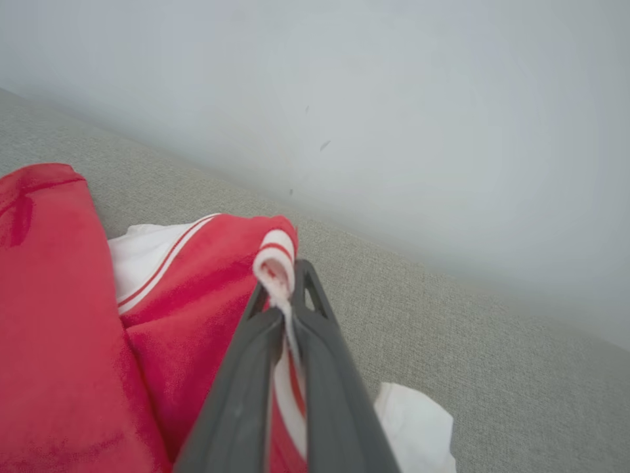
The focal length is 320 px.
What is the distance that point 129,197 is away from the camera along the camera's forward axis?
27.4 cm

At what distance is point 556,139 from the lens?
0.309 metres

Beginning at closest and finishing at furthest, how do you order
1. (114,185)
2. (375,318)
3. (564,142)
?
(375,318), (114,185), (564,142)

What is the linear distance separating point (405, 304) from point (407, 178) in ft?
0.624

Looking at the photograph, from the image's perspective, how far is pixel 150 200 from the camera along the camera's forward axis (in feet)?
0.908

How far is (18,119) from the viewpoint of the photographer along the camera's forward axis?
33.7cm

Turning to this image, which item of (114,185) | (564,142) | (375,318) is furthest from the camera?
(564,142)

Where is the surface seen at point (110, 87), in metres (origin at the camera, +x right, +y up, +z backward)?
(-0.294, 0.215, -0.456)

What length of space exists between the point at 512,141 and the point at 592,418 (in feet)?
0.804

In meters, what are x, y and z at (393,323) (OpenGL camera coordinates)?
(0.056, -0.062, -0.225)

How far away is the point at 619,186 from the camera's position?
310mm

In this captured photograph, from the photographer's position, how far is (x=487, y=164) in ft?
1.127

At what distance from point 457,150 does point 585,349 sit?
0.214 m

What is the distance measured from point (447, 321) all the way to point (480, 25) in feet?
0.813

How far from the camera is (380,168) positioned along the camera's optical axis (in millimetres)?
389

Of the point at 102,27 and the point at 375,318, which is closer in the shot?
the point at 375,318

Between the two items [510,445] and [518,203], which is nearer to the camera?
[510,445]

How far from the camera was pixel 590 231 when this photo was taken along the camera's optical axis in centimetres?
34.4

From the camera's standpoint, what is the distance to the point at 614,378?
0.742 feet

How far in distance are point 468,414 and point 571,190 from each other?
26.6 cm

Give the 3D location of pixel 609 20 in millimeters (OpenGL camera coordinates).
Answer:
(225, 165, -250)

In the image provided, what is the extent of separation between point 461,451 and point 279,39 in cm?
38.7
